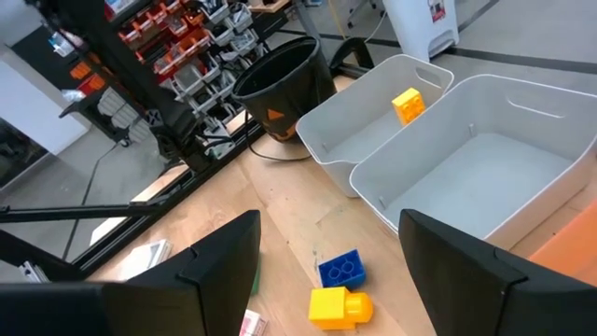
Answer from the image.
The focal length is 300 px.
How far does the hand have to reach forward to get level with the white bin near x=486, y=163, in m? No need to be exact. 0.23
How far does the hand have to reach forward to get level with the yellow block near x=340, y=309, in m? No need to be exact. 0.12
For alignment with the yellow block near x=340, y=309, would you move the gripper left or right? right
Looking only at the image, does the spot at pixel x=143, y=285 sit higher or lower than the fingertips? lower
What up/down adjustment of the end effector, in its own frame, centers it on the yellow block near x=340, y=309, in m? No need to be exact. down by 0.17
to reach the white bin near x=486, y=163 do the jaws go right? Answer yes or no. yes
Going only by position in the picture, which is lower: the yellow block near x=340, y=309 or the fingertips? the yellow block near x=340, y=309
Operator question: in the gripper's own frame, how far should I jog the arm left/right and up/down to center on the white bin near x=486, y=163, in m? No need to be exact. right by 0.20, down by 0.06
